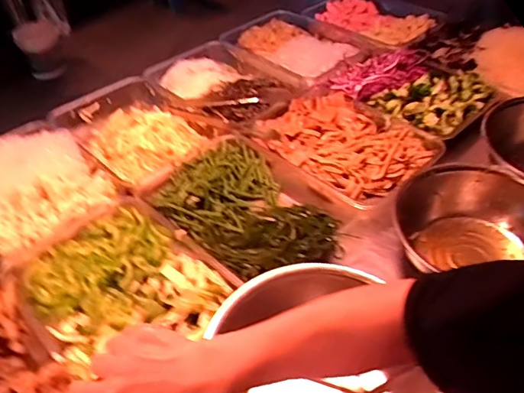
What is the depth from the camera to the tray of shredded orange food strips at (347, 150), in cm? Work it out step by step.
Opposite edges: (257, 120), (397, 187)
Real size parallel to the image plane ≈ 32.5 cm
Apparent size = sqrt((397 - 257)^2 + (187 - 120)^2) = 155 px
Focal length ≈ 500 px
Distance = focal length * real size / apparent size = 500 * 32.5 / 155 = 104.8 cm
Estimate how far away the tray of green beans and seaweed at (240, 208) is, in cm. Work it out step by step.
Opposite edges: (198, 151), (324, 262)
Real size parallel to the image plane ≈ 30.5 cm
Apparent size = sqrt((324 - 198)^2 + (262 - 151)^2) = 168 px
Distance = focal length * real size / apparent size = 500 * 30.5 / 168 = 90.8 cm
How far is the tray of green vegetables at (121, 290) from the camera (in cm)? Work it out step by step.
Opposite edges: (40, 344), (213, 259)
Real size parallel to the image plane ≈ 30.5 cm
Apparent size = sqrt((213 - 40)^2 + (344 - 259)^2) = 193 px
Distance = focal length * real size / apparent size = 500 * 30.5 / 193 = 79.0 cm
